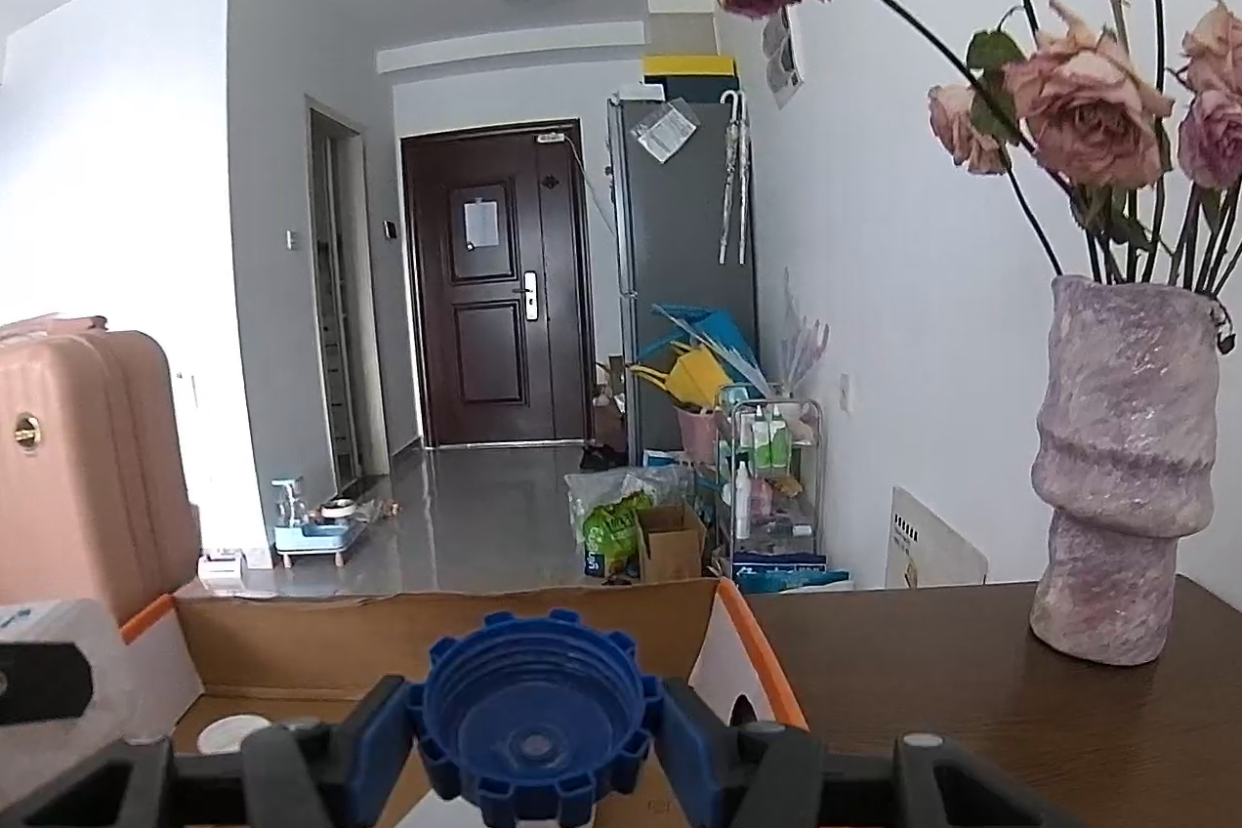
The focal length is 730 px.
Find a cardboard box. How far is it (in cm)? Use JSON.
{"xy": [669, 532], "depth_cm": 218.3}
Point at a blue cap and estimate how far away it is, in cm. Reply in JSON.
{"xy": [533, 718], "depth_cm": 13.9}
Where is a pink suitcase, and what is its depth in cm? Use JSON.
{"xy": [40, 435], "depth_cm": 41.4}
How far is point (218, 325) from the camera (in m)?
2.568
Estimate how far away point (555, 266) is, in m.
4.496
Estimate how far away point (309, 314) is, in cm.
326.0
